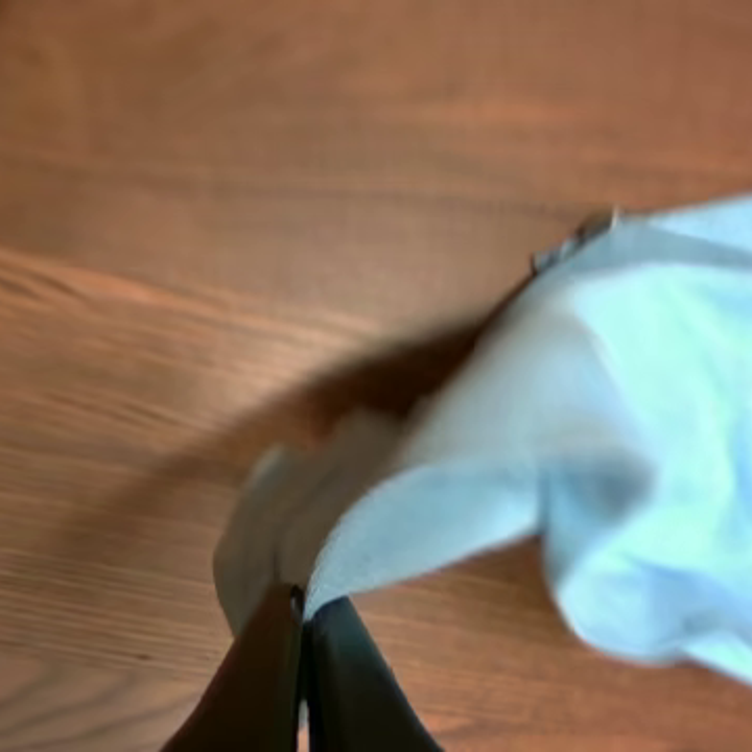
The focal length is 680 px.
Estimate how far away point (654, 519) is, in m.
0.30
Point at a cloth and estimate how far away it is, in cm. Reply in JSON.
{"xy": [698, 418], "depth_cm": 30.5}
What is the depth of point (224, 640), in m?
0.28
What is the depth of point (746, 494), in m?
0.30
